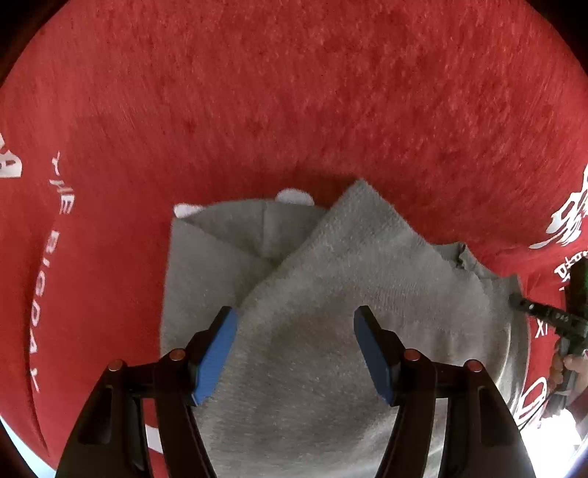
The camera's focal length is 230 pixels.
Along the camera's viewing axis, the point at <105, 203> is 15.5 centimeters out.
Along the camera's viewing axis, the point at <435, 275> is 18.0 centimeters out.
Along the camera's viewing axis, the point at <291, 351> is 13.5 centimeters out.
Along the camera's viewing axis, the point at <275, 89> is 8.7 centimeters out.
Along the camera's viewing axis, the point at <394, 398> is 6.1 centimeters out.
